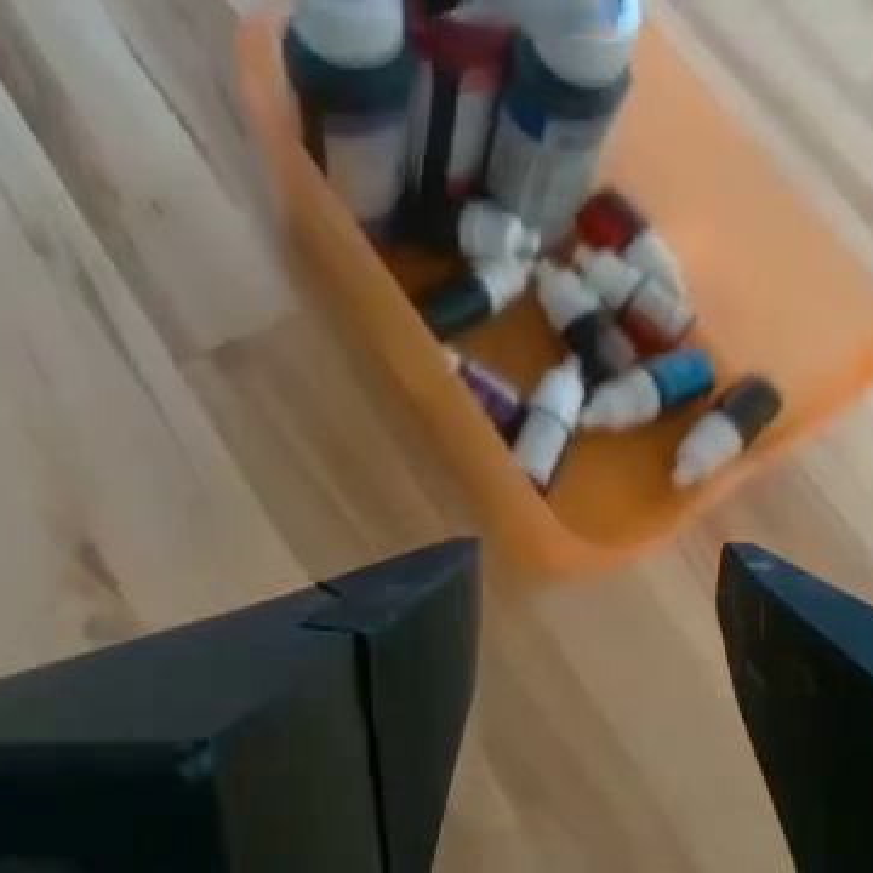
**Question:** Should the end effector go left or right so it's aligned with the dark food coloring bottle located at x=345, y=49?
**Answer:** left

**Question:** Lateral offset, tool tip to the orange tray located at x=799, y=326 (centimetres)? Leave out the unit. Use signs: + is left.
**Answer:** -9.0

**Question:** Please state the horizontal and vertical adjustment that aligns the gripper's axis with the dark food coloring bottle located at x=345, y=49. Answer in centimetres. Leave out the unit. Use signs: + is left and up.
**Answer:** [6.0, 7.8]

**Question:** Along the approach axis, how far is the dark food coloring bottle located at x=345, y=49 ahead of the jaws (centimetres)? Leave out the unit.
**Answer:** 12.4

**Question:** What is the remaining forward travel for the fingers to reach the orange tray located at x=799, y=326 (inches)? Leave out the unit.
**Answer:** 8.1

